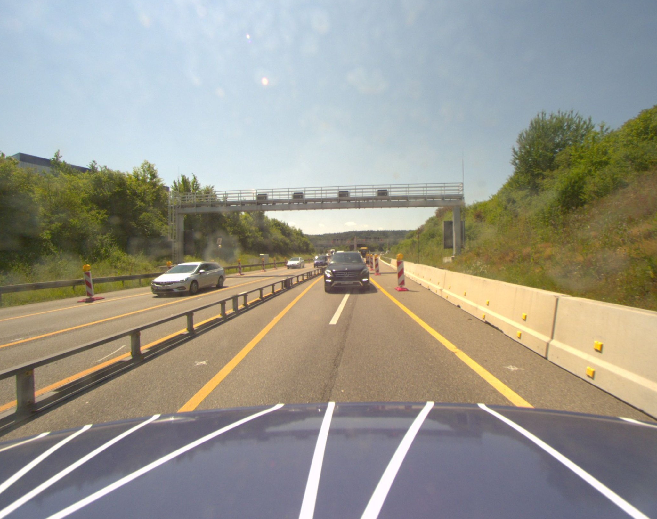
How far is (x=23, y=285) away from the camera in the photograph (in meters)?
14.6

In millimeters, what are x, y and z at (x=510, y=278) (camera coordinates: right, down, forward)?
(7106, 729, 11292)

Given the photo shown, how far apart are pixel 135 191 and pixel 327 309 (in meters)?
29.1

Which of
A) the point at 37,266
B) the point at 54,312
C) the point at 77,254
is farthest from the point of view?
the point at 77,254

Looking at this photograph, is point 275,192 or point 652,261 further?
point 275,192

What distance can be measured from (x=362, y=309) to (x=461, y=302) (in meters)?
2.76

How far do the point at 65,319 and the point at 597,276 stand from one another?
17223 mm

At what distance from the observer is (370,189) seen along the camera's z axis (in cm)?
2506

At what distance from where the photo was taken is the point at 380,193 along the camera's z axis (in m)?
26.0

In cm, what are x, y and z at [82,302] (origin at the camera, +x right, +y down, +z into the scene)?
(-1100, 189, 1318)

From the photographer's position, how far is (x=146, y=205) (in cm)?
3076

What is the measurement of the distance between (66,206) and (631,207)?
33.7m

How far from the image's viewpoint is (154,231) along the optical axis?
27.9 metres

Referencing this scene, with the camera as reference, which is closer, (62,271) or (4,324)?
(4,324)

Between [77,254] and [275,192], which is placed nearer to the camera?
[77,254]

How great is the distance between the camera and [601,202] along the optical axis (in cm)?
1382

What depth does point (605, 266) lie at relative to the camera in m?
8.66

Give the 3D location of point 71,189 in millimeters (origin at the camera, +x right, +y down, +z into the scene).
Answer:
(-22711, -6201, 26060)

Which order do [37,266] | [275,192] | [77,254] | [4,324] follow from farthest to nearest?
1. [275,192]
2. [77,254]
3. [37,266]
4. [4,324]

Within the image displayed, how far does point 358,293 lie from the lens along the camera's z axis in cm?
1246

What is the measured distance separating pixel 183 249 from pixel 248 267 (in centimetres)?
1123

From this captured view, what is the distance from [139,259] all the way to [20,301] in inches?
516

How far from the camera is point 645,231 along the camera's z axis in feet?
31.1
